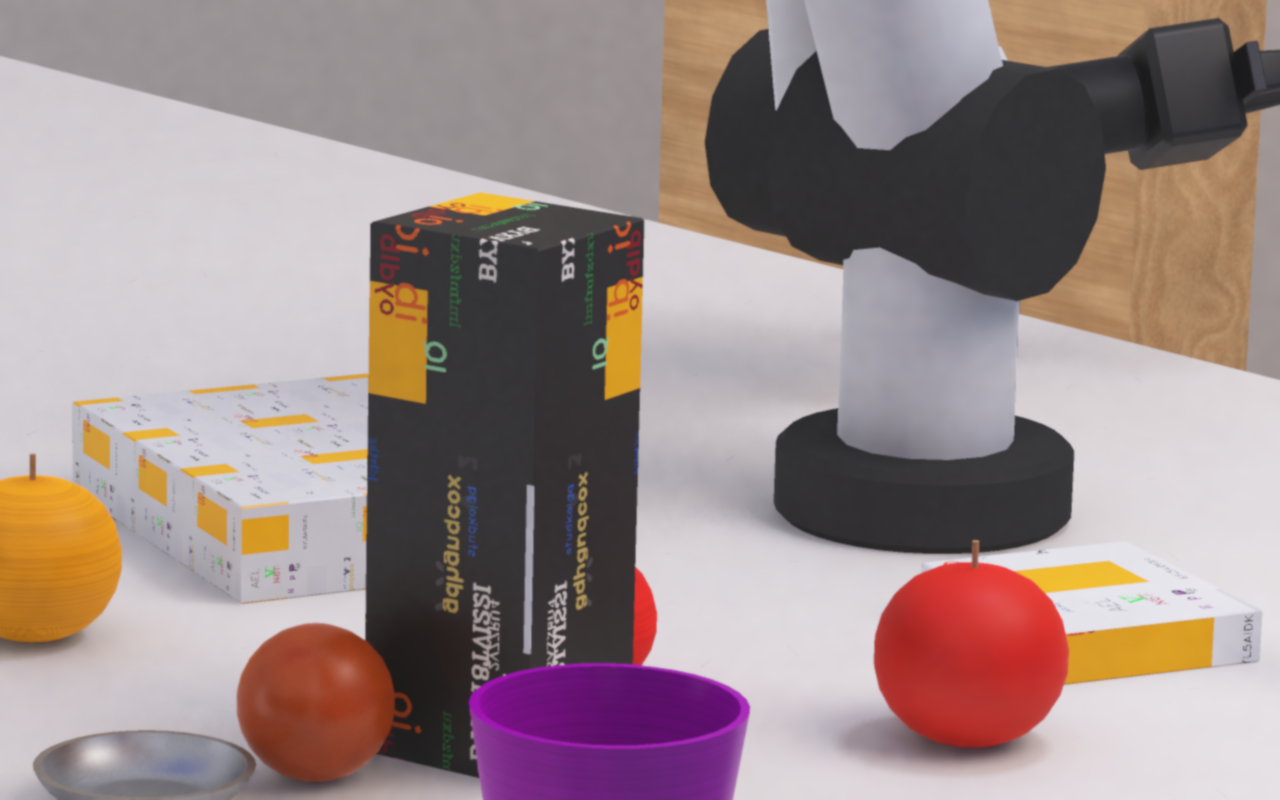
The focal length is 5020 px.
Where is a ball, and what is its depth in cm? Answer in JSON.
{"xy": [315, 702], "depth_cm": 176.5}
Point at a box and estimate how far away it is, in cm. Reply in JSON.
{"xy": [1135, 612], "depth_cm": 195.4}
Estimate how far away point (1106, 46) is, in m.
3.47
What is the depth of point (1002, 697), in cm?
182.3
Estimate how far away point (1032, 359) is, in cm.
245.3
